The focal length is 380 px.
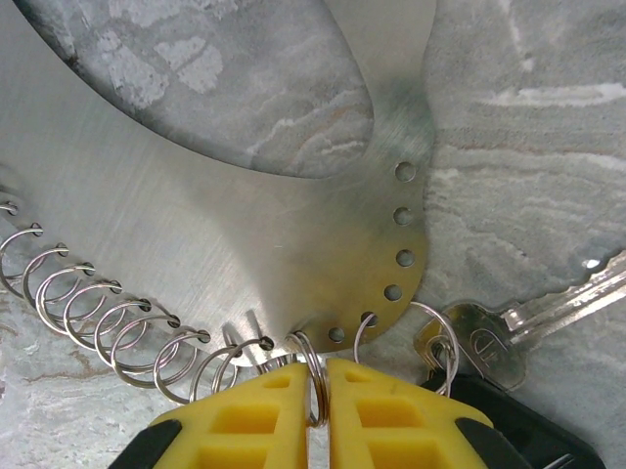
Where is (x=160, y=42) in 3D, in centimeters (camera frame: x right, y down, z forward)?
(-3.6, -4.5, 8.9)

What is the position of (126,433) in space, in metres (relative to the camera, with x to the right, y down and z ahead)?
(-0.065, 0.069, 0.131)

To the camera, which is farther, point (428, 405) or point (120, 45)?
point (120, 45)

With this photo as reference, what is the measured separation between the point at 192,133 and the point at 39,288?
73mm

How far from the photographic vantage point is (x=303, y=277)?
96 millimetres

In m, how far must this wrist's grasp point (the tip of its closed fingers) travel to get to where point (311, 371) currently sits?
0.003

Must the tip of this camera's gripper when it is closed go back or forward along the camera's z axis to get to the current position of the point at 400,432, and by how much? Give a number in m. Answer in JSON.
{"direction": "back", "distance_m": 0.033}

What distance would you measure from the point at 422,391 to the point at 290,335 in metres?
0.038

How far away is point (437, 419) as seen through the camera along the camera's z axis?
64 mm

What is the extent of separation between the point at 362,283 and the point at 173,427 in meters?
0.050

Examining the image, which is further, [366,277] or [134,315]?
[134,315]

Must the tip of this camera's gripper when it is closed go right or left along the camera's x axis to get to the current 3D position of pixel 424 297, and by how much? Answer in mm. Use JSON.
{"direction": "right", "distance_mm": 25}

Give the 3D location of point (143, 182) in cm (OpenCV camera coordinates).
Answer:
(-4.4, -1.4, 9.8)

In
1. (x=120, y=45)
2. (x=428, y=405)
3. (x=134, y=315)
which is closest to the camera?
(x=428, y=405)

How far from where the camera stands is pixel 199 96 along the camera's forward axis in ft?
0.295

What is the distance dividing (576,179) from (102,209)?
114mm

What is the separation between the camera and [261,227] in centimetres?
9.4

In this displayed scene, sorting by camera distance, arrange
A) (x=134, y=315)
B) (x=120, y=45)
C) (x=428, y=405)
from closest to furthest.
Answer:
(x=428, y=405) → (x=120, y=45) → (x=134, y=315)

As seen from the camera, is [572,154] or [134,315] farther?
[134,315]

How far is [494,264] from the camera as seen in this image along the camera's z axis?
0.277ft

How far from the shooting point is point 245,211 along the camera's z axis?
0.309 feet

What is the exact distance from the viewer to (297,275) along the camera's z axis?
96 millimetres

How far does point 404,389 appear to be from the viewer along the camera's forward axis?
7.4 centimetres

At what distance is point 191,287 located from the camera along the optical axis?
0.342 ft

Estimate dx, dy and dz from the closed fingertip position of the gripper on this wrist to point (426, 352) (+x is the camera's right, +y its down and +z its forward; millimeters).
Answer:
(27, -6, 1)

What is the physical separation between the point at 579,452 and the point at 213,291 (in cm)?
9.6
